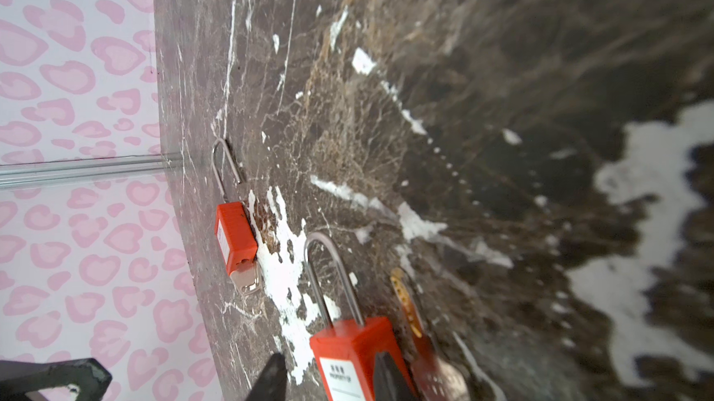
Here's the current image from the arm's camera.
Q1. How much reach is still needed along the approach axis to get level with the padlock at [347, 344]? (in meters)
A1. 0.009 meters.

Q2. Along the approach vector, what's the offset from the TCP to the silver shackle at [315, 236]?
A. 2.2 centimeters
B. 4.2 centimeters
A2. B. 4.2 centimeters

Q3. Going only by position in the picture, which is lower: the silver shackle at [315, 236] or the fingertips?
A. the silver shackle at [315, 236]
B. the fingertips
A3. B. the fingertips

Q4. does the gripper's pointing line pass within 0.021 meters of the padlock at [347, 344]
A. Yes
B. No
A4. A. Yes

